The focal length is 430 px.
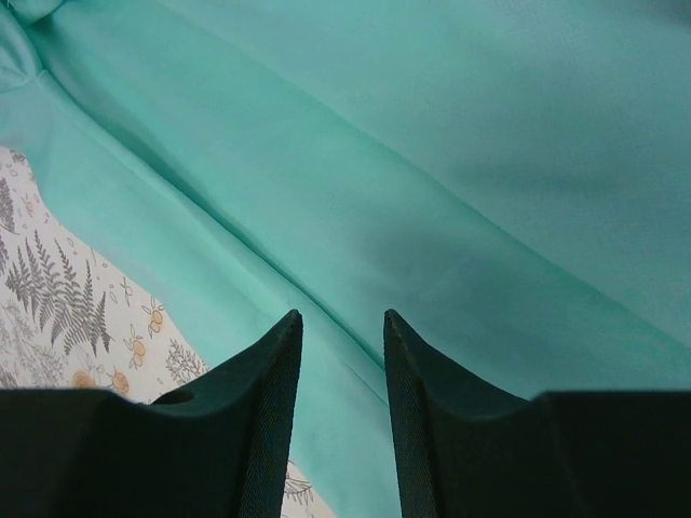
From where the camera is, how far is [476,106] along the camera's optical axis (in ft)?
0.52

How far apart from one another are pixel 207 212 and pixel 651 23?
20.9cm

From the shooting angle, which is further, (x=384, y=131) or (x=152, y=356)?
(x=152, y=356)

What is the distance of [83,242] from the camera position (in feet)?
0.99

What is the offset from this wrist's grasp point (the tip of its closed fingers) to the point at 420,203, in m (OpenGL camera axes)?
(0.032, 0.044, -0.028)

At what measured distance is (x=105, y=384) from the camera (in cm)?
33.1

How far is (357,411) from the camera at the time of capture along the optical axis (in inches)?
8.37

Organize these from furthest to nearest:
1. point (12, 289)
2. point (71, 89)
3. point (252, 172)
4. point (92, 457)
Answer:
point (12, 289), point (71, 89), point (252, 172), point (92, 457)

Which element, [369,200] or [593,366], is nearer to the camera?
[593,366]

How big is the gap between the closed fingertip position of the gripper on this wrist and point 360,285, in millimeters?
51

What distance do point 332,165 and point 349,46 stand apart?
0.165ft

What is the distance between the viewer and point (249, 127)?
21.4 cm

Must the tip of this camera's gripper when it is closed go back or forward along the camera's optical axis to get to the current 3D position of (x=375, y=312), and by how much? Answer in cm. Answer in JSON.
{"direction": "forward", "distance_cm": 4.8}

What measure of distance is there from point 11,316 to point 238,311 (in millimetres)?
297

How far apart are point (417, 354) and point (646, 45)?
0.12 meters

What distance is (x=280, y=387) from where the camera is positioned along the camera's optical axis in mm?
97

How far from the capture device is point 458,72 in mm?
160

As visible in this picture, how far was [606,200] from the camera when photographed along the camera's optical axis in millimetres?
143

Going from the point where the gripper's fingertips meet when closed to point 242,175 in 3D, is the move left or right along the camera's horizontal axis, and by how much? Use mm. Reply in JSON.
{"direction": "left", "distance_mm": 53}

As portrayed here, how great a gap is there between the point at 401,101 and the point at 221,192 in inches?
4.37

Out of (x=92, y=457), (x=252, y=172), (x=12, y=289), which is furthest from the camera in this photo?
(x=12, y=289)

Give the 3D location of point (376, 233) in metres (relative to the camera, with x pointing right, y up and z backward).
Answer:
(0.014, 0.013, -0.189)

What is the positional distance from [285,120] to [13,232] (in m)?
0.30

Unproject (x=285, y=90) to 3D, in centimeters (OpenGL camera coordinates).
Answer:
(-2.8, 8.2, -19.9)

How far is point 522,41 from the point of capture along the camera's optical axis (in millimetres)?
147

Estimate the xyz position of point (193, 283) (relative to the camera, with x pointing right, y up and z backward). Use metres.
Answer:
(-0.092, -0.012, -0.255)

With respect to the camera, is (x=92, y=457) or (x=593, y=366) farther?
(x=593, y=366)
